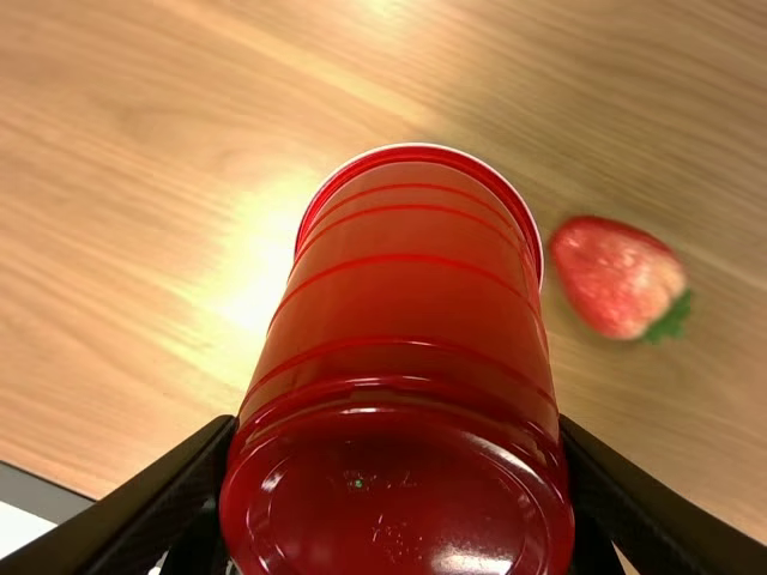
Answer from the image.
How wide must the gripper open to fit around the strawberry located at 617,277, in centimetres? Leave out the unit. 6.0
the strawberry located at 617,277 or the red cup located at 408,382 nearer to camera red cup
